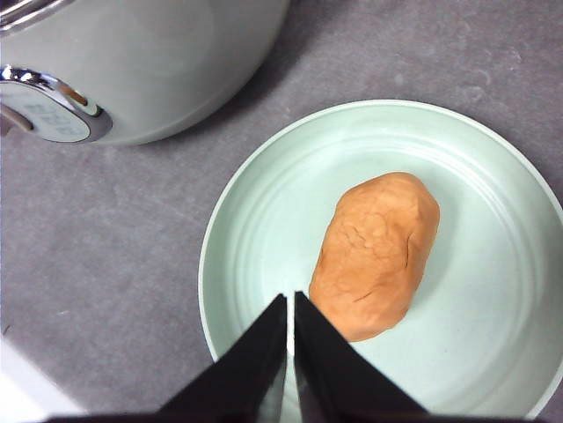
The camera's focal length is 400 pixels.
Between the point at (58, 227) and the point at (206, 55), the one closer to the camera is the point at (206, 55).
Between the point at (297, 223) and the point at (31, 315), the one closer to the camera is the point at (297, 223).
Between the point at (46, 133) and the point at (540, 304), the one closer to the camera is the point at (540, 304).
